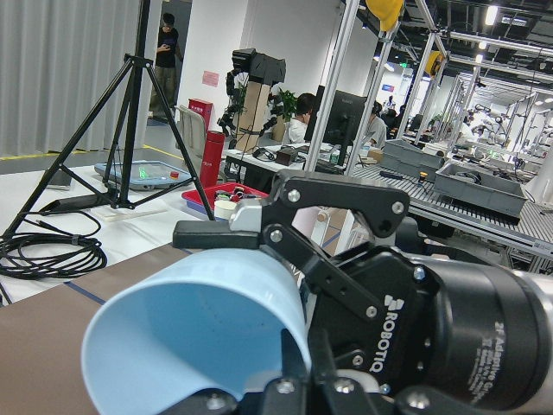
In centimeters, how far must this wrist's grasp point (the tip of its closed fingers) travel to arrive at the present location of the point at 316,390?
4.3

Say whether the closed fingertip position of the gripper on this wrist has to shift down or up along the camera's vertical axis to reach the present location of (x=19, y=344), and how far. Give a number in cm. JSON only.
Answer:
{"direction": "down", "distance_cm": 10.7}

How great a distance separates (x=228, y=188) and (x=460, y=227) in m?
0.961

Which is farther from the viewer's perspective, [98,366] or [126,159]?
[126,159]

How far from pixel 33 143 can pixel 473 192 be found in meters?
3.631

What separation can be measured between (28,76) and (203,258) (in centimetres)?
400.9

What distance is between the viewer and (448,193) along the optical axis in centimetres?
196.0

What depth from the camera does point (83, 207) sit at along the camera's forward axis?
3.483 ft

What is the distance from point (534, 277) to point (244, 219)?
15.4 cm

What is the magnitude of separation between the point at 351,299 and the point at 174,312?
0.273 feet

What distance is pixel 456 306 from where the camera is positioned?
18.0 centimetres

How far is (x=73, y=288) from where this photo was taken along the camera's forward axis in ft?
2.015

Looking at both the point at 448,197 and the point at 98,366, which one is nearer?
the point at 98,366

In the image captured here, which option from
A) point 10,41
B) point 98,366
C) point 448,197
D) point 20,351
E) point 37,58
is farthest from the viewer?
point 37,58

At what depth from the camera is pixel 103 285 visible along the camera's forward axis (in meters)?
0.640

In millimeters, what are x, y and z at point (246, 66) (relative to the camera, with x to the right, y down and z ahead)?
(-165, -739, 2071)

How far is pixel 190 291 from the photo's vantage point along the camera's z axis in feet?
0.647

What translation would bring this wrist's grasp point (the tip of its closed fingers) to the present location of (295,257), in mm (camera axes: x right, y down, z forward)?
(-5, -36, 16)

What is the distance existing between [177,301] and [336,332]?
0.076 m

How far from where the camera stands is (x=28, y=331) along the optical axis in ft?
1.663

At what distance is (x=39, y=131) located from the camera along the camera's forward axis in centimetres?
364.0

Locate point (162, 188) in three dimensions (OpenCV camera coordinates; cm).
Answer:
(-39.7, -7.3, 137.4)

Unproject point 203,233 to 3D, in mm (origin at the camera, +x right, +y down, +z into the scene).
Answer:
(-32, 10, 170)

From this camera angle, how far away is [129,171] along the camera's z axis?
105.2cm

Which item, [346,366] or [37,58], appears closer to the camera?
[346,366]

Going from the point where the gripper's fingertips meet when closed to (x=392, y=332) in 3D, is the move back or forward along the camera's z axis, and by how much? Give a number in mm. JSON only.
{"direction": "forward", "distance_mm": 30}

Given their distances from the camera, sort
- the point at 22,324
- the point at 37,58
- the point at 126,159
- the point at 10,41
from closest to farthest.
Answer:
1. the point at 22,324
2. the point at 126,159
3. the point at 10,41
4. the point at 37,58
